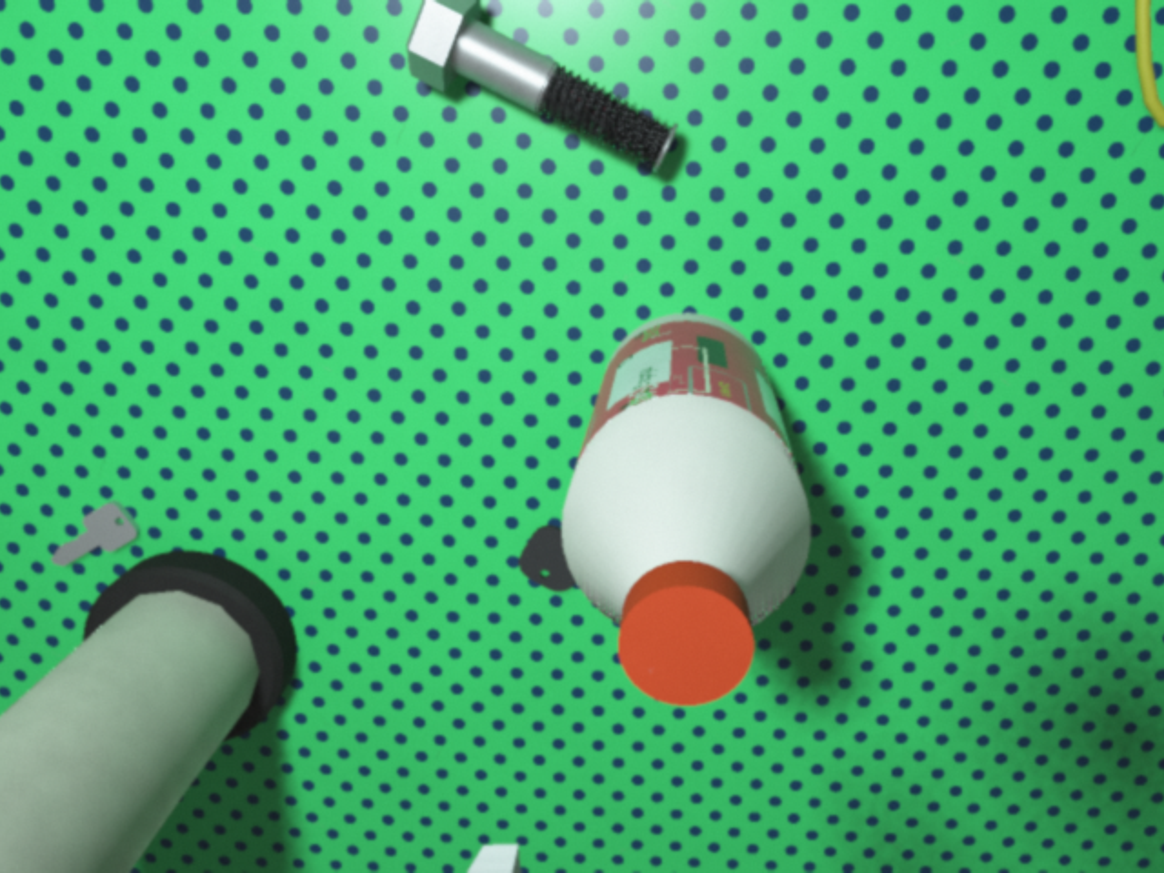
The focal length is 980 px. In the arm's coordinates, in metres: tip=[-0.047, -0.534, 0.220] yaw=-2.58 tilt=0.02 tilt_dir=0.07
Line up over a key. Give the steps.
Key: at (546, 559)
Where the gripper would land: (755, 295)
Gap right in the image: about -0.092 m
Gap up in the image: about -0.113 m
Image right, in the arm's axes = (cos(yaw), sin(yaw)) = (cos(-2.58), sin(-2.58)) = (-0.846, -0.533)
Image up, in the arm's axes = (-sin(yaw), cos(yaw)) = (0.533, -0.846)
Move = gap right * image right + gap up * image up = -0.092 * (-0.846, -0.533) + (-0.113) * (0.533, -0.846) = (0.018, 0.145) m
New position = tip + move = (-0.047, -0.534) + (0.018, 0.145) = (-0.029, -0.389) m
Distance to move = sqrt(0.018^2 + 0.145^2) = 0.146 m
Lined up before the move (within 0.02 m)? 0.146 >= 0.02, so no
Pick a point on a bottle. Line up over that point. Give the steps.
Bottle: at (686, 506)
Where the gripper would land: (755, 295)
Gap right in the image: about -0.028 m
Gap up in the image: about -0.022 m
Image right, in the arm's axes = (cos(yaw), sin(yaw)) = (cos(-2.58), sin(-2.58)) = (-0.846, -0.533)
Image up, in the arm's axes = (-sin(yaw), cos(yaw)) = (0.533, -0.846)
Move = gap right * image right + gap up * image up = -0.028 * (-0.846, -0.533) + (-0.022) * (0.533, -0.846) = (0.012, 0.034) m
New position = tip + move = (-0.047, -0.534) + (0.012, 0.034) = (-0.035, -0.500) m
Distance to move = sqrt(0.012^2 + 0.034^2) = 0.036 m
Lined up before the move (within 0.02 m)? 0.036 >= 0.02, so no
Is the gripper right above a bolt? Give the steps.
Bolt: at (526, 79)
Where the gripper would land: (755, 295)
Gap right in the image: about -0.082 m
Gap up in the image: about 0.084 m
Image right, in the arm's axes = (cos(yaw), sin(yaw)) = (cos(-2.58), sin(-2.58)) = (-0.846, -0.533)
Image up, in the arm's axes = (-sin(yaw), cos(yaw)) = (0.533, -0.846)
Move = gap right * image right + gap up * image up = -0.082 * (-0.846, -0.533) + 0.084 * (0.533, -0.846) = (0.114, -0.027) m
New position = tip + move = (-0.047, -0.534) + (0.114, -0.027) = (0.067, -0.561) m
Distance to move = sqrt(0.114^2 + (-0.027)^2) = 0.117 m
Lined up (within 0.02 m)? 0.117 >= 0.02, so no
